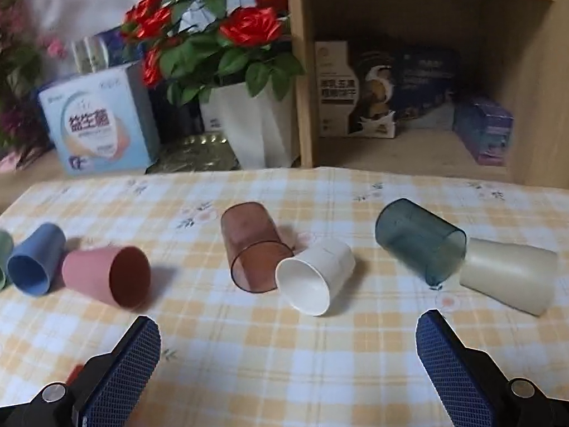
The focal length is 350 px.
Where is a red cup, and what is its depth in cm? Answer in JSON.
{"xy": [255, 247], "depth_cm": 34.0}
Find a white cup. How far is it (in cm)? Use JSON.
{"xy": [326, 267], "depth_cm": 32.3}
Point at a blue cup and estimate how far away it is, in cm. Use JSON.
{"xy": [47, 239], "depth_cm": 40.5}
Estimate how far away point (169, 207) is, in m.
0.532
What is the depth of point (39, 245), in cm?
38.6
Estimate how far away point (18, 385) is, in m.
0.273
